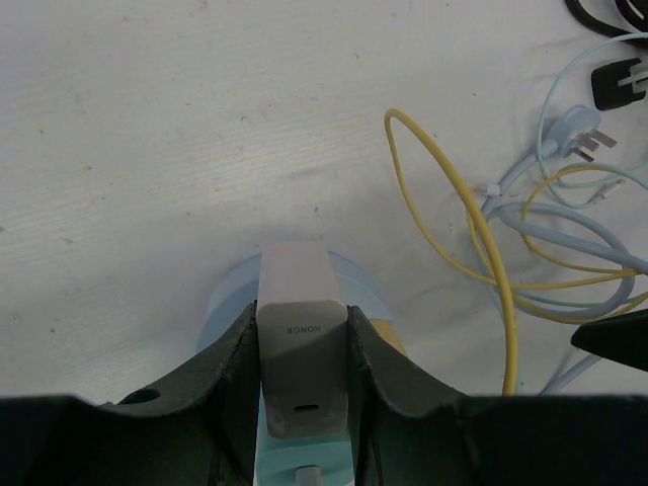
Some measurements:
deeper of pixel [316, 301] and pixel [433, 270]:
pixel [433, 270]
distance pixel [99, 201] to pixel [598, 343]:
265 millimetres
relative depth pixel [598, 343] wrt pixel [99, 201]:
-29 millimetres
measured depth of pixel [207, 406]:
72 millimetres
